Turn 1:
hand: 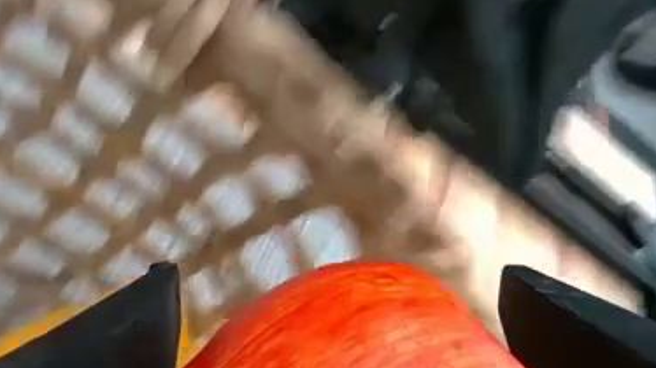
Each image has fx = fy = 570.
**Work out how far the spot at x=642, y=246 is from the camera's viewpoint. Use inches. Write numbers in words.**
twenty-one inches

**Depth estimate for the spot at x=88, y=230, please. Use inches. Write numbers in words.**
eight inches

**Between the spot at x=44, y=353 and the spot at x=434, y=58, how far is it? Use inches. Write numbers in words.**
seven inches

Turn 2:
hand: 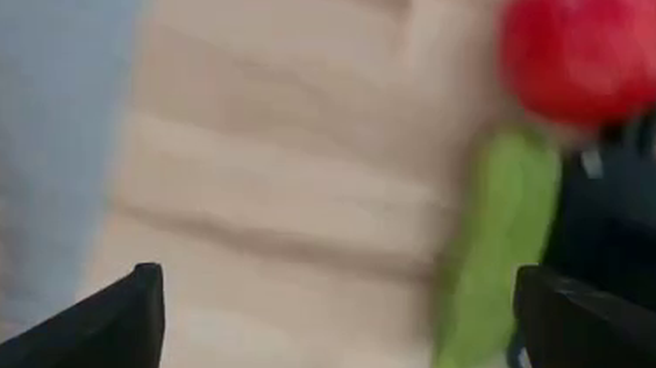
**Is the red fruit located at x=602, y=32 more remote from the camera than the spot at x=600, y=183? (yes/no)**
no

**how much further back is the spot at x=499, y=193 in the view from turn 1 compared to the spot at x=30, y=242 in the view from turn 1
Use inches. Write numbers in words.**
eleven inches

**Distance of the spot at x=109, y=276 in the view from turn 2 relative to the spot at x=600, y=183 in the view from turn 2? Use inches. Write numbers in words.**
ten inches

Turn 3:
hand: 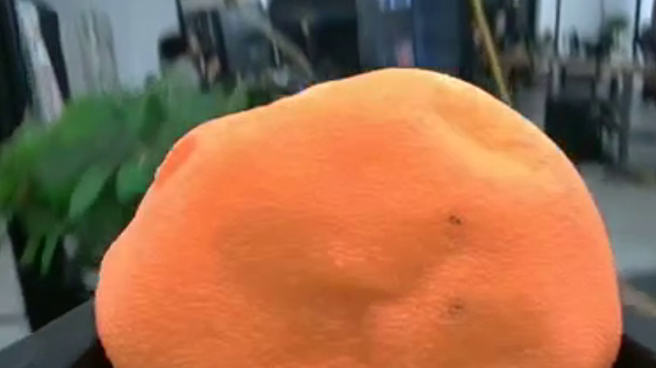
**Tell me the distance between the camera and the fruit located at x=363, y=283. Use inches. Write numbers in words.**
three inches

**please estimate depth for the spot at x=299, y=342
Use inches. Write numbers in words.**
three inches

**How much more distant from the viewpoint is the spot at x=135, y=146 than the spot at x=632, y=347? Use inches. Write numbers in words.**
twelve inches

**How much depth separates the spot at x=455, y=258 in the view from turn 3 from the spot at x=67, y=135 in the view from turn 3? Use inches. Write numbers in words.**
twelve inches

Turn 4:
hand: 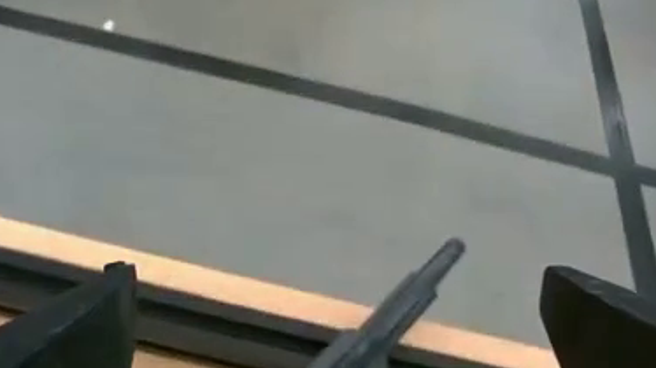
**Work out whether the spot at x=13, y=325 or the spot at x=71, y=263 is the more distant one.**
the spot at x=71, y=263

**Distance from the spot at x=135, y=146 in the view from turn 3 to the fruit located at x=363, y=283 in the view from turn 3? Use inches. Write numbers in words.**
thirteen inches

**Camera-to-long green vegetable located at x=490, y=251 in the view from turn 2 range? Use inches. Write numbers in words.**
ten inches

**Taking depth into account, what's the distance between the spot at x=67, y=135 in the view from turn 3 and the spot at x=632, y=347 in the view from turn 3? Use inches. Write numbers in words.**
fifteen inches

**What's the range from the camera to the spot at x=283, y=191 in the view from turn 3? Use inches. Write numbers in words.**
three inches

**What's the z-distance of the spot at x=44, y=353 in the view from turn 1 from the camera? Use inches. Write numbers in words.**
three inches

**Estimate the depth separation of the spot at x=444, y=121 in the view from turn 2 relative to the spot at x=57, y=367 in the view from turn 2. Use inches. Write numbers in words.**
nine inches

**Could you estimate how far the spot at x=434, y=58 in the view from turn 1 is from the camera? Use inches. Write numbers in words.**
nine inches

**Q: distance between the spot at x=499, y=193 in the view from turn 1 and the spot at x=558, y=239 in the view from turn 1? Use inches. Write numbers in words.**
three inches

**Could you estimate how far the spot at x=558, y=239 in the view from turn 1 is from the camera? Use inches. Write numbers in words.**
nineteen inches

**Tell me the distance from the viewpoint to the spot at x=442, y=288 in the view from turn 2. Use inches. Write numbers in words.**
twelve inches

